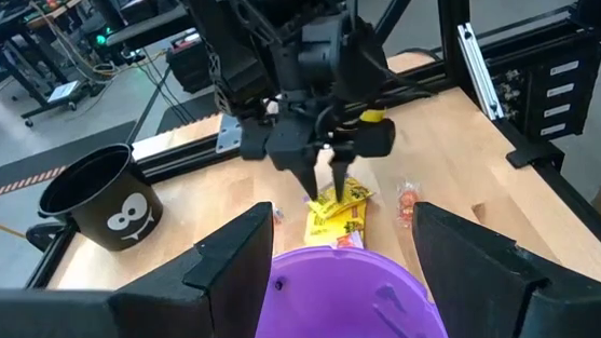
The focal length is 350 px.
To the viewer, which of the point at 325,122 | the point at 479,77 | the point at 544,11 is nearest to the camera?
the point at 325,122

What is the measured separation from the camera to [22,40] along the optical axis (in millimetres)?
3842

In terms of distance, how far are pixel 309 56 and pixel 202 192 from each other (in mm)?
365

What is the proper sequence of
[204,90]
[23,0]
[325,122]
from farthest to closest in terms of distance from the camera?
[23,0] > [204,90] > [325,122]

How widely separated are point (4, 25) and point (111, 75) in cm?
105.3

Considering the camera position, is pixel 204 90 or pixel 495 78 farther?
pixel 204 90

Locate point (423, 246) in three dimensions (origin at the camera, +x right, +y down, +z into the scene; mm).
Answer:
(35, 22, 99)

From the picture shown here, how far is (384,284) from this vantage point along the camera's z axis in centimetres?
26.7

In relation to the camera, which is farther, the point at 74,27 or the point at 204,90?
the point at 74,27

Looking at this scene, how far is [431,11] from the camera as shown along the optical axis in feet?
9.159

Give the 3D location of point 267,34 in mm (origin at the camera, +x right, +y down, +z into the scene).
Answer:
(-33, -132, 342)

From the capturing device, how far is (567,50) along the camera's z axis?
1.871 feet

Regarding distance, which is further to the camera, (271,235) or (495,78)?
(495,78)

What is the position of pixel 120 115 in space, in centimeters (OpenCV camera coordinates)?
(-169.6, -51.0, 332.9)

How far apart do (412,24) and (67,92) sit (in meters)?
3.707

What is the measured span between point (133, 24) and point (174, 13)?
15.4cm

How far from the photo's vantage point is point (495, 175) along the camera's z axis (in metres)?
0.432

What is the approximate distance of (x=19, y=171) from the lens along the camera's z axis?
3.134 metres

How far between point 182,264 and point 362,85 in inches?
11.16

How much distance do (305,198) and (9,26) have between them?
448.3cm

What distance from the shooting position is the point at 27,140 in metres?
3.646

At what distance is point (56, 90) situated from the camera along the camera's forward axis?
408.2 cm

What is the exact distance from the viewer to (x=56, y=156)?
3.119 metres
